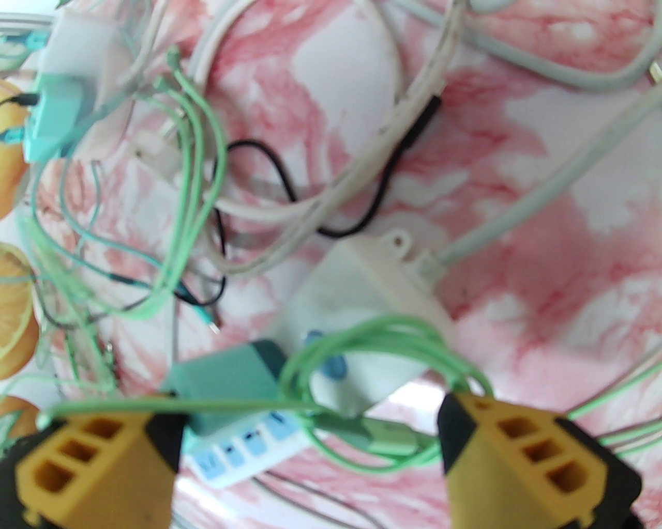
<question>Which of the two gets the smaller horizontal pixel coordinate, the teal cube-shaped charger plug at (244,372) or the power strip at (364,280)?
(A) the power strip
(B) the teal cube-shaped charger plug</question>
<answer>(B) the teal cube-shaped charger plug</answer>
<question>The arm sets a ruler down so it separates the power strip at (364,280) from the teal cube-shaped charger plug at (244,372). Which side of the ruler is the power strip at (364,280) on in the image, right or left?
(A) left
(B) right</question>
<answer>(B) right</answer>
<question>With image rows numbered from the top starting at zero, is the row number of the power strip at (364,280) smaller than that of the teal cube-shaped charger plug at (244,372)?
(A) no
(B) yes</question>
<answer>(B) yes</answer>
